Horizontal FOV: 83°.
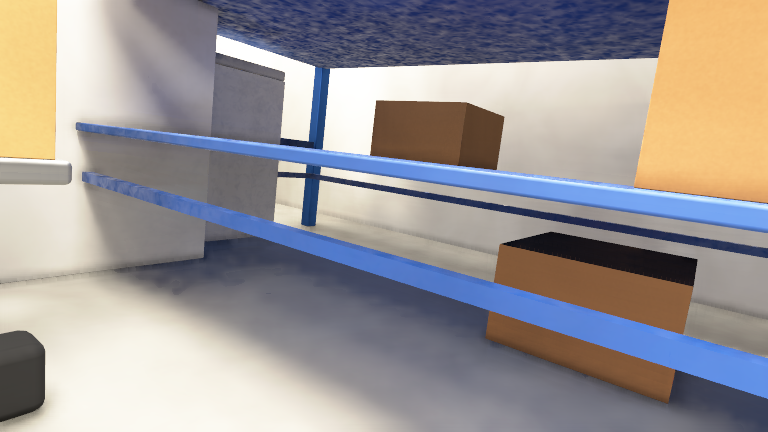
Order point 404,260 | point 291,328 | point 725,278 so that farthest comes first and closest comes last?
point 725,278
point 291,328
point 404,260

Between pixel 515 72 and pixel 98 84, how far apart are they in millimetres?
1938

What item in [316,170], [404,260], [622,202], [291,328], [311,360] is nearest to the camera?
[622,202]

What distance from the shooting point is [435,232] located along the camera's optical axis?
272.1 cm

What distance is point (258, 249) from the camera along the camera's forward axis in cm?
199.5

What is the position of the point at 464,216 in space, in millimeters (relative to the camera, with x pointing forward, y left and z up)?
(2599, -478, -3)

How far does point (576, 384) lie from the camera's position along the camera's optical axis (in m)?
1.04

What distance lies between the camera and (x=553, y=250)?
121.5cm

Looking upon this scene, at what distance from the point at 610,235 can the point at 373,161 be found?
1.87 meters

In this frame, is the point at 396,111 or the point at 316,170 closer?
the point at 396,111

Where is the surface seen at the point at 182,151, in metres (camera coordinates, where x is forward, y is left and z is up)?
(1.609, 0.741, 0.237)

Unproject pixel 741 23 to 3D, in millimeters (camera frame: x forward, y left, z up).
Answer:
(570, -466, 251)

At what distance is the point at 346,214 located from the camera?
3153 mm

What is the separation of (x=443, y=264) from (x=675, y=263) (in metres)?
1.04

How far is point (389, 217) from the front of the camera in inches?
115.21

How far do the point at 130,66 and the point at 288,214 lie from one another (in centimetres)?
175.1

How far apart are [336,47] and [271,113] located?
468 mm

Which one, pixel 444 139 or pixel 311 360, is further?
pixel 444 139

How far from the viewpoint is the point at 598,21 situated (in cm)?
131.1

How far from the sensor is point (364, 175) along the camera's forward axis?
3.04 meters

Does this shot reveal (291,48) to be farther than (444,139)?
Yes

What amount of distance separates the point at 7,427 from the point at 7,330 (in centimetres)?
40.8

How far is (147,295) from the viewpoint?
1291mm
